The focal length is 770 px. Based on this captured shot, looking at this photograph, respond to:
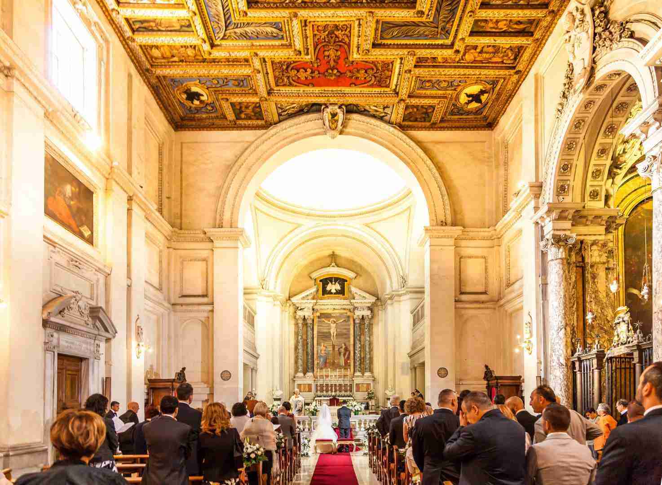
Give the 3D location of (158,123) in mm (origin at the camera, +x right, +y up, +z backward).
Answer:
(-4530, 3116, -20250)

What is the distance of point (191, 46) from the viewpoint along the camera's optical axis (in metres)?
17.2

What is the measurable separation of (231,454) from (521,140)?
1362cm

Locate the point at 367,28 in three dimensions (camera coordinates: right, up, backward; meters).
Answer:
(0.77, 4.55, -16.38)

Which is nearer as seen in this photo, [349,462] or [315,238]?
[349,462]

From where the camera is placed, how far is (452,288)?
21.6 meters

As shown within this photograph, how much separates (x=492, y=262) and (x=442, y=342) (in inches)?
105

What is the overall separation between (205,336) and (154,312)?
2.29 metres

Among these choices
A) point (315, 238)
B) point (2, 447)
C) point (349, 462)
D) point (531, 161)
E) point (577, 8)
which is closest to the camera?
point (2, 447)

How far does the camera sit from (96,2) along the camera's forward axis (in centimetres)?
1470

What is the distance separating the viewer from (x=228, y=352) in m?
21.4

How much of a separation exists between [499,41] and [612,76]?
406 centimetres

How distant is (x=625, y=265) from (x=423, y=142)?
6.56m

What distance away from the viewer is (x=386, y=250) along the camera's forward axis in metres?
33.1

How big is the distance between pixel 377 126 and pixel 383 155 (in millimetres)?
870

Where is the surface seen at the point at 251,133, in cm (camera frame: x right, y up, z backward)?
(-229, 313, -2222)

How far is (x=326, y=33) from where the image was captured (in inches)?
669

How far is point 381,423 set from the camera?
53.3 feet

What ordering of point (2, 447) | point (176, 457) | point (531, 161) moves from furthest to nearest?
point (531, 161), point (2, 447), point (176, 457)

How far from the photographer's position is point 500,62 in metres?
18.1

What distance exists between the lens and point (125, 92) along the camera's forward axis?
55.5ft

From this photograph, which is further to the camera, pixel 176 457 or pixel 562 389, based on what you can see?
pixel 562 389

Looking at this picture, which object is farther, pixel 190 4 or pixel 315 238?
pixel 315 238
